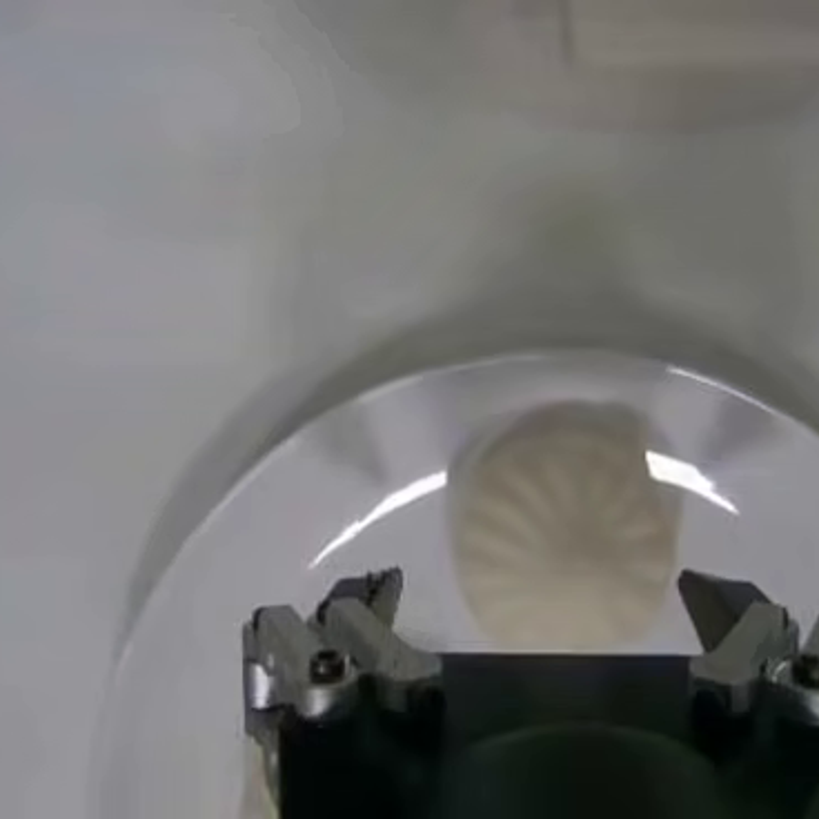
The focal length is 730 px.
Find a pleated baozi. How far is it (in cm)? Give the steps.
Location: (564, 528)
Opposite edges: (450, 526), (679, 526)
Size in the image = 679 − 450 = 229 px
Real size ≈ 8.6 cm
Depth = focal length × real size / size in the image = 730 × 8.6 / 229 = 27.4 cm
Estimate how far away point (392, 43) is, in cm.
27.2
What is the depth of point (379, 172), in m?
0.271
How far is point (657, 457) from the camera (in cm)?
27.3
